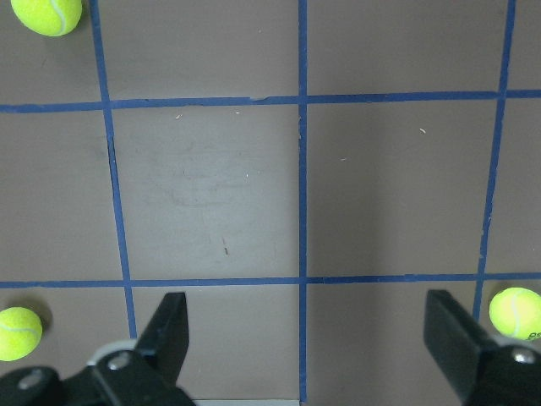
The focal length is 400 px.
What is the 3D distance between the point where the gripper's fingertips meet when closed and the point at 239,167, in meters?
0.355

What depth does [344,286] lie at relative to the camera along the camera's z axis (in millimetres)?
538

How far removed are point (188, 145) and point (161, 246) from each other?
0.140m

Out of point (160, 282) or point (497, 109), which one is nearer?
point (497, 109)

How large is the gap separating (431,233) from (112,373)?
1.599ft

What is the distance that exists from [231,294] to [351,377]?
8.46 inches

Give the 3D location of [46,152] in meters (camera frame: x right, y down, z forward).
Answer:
(-0.291, -0.061, 0.496)

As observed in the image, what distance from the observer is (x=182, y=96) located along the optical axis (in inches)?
18.84

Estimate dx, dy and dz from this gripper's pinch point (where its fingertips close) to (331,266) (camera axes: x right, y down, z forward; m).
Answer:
(0.062, 0.049, 0.372)

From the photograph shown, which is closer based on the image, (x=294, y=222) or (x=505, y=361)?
(x=505, y=361)

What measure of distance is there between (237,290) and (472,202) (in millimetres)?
330

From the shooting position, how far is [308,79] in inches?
18.59

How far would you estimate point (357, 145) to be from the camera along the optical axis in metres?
0.491

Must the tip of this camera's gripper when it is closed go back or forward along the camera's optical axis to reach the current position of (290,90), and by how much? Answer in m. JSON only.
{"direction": "forward", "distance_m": 0.316}

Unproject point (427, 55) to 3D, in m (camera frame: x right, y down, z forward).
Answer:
(0.176, -0.172, 0.464)

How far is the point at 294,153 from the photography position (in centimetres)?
49.4

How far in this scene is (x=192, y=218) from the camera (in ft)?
1.694

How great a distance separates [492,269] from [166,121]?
46.7 cm

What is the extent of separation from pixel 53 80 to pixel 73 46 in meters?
0.049

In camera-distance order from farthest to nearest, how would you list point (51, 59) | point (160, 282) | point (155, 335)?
point (160, 282) → point (51, 59) → point (155, 335)

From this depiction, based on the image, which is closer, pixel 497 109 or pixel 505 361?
pixel 505 361

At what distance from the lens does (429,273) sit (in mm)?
532

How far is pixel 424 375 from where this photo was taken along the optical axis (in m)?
0.571

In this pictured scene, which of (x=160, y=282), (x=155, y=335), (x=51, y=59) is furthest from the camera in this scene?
(x=160, y=282)

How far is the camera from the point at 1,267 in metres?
0.536

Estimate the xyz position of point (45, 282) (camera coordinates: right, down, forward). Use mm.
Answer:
(-318, 112, 541)

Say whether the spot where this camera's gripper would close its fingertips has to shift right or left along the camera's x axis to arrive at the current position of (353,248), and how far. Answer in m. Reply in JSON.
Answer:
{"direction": "right", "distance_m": 0.090}
